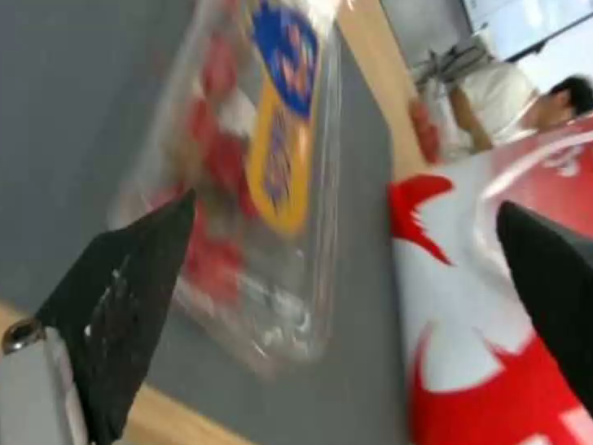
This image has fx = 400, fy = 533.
Q1. In terms of distance to the camera, which is greater: the point at 490,199 or the point at 54,337? Answer in JSON.
A1. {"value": "point at 490,199"}

Q2. Depth estimate for the point at 57,426, please. [millimeters] Answer in JSON.
A2. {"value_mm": 62}

Q3. distance camera the point at 424,191
[millimeters] Answer in JSON.
A3. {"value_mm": 475}

Q4. From where the camera sits, does the point at 358,24 lie nearer than the point at 357,416? Answer in JSON.
A4. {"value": false}

Q5. Would the point at 135,296 be more than 200mm from the camera in this shot? Answer in JSON.
A5. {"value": false}

